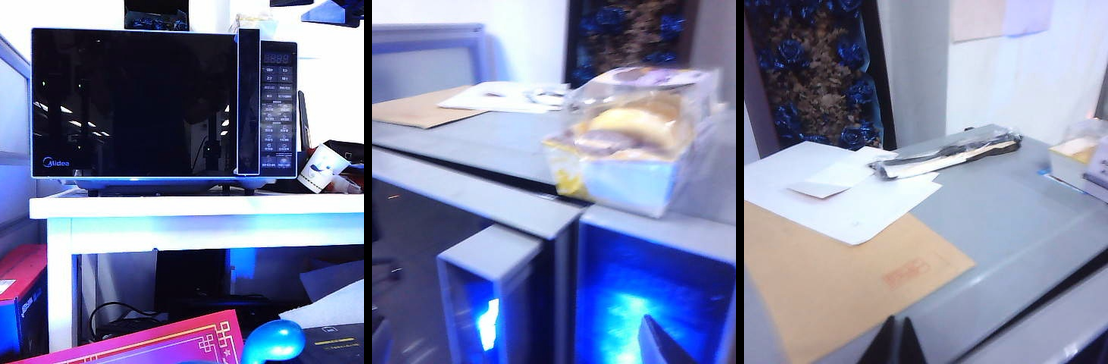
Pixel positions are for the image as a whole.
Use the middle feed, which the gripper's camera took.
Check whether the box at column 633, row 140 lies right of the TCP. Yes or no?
yes

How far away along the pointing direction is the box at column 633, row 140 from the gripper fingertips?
0.095 m

